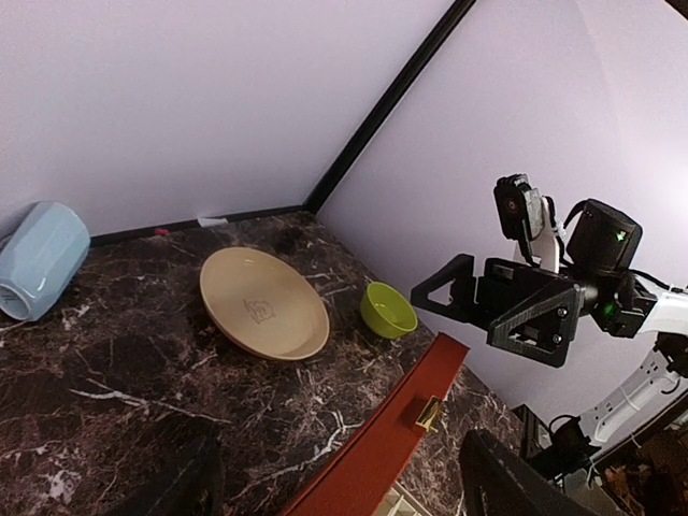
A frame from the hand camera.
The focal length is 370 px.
hmm, the cream plate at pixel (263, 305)... left of my hand or right? left
How far do I shift left or right to line up with the pale blue cup? left 10.9 inches
How far in front of the tool tip does the pale blue cup sit along the approach axis, ignoring sideways offset? 7.1 inches
With 37 inches more along my pointing direction, would I still be short of the cream plate? no
